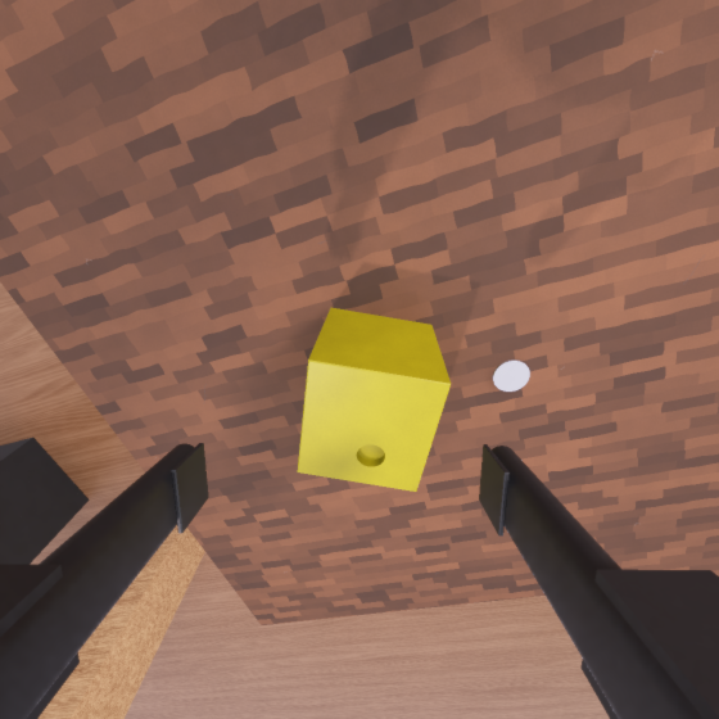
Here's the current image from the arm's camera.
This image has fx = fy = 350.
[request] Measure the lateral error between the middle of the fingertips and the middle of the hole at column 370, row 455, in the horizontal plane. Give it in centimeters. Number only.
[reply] 4
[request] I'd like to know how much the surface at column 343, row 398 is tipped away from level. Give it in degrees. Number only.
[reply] 0
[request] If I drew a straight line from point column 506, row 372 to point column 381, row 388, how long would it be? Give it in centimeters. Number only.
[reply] 10
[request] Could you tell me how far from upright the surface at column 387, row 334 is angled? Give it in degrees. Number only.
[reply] 0
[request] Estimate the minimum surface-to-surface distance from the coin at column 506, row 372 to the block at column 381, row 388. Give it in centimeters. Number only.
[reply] 4
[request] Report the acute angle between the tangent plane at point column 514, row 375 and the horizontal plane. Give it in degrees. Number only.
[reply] 0
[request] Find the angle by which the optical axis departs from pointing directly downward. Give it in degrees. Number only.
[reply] 27
